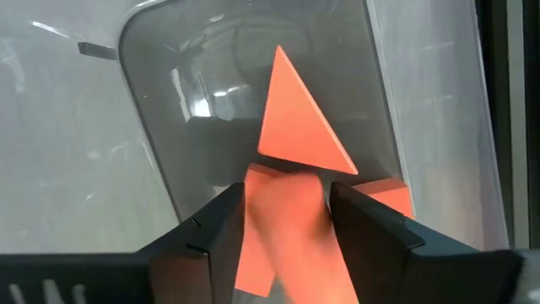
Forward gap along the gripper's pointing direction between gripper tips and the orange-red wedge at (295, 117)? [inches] Approximately 0.3 inches.
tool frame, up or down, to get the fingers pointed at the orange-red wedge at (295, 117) Move up.
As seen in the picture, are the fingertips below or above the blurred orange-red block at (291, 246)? The fingertips appear above the blurred orange-red block at (291, 246) in the picture.
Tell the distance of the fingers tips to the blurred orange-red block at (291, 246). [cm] That's about 1.9 centimeters.
